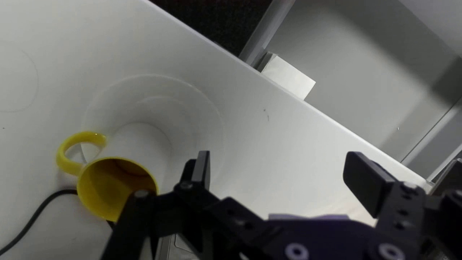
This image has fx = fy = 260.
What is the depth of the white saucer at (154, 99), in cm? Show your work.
Physical span ~ 18.2 cm
Edge pixels: (110, 86), (218, 172)
Span in pixels = sqrt((218 - 110)**2 + (172 - 86)**2) = 138 px
Distance = focal length * physical span / span in pixels = 260 * 18.2 / 138 = 34.3 cm
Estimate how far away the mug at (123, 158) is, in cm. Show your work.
Physical span ~ 11.8 cm
Edge pixels: (76, 189), (162, 133)
Span in pixels = sqrt((162 - 76)**2 + (189 - 133)**2) = 103 px
Distance = focal length * physical span / span in pixels = 260 * 11.8 / 103 = 29.8 cm
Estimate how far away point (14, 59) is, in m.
0.30
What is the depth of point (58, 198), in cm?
37.7
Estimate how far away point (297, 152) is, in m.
0.39
